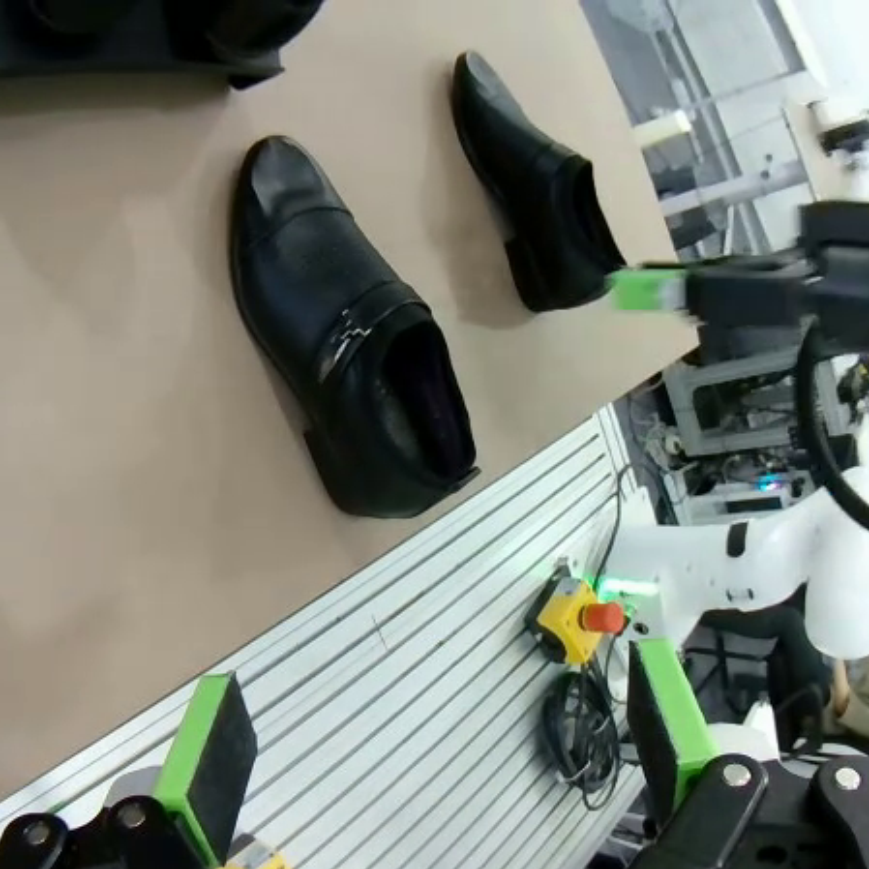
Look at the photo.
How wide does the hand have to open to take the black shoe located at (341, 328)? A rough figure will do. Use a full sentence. From the image, the width of the black shoe located at (341, 328) is estimated at 10 cm.
